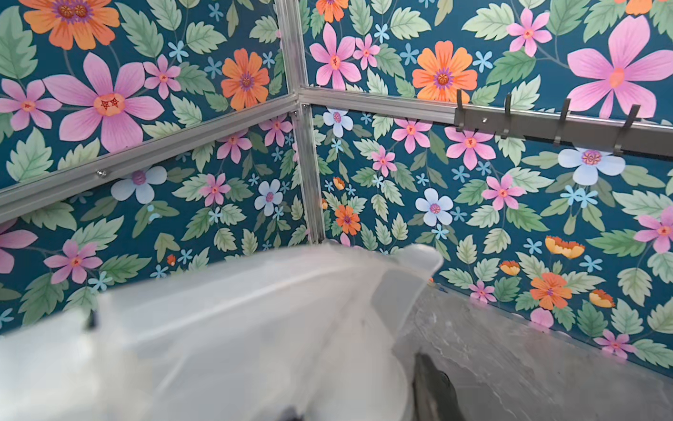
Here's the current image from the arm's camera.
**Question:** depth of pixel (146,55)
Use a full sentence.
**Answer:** The z-distance from the camera to pixel (146,55) is 506 millimeters.

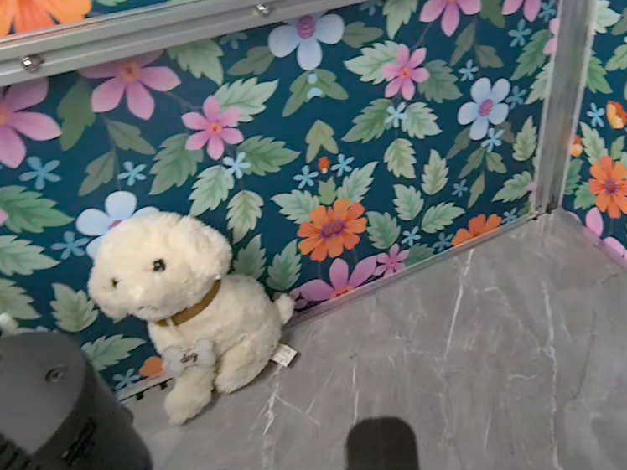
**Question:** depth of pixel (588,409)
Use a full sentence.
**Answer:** The z-distance from the camera to pixel (588,409) is 594 millimeters.

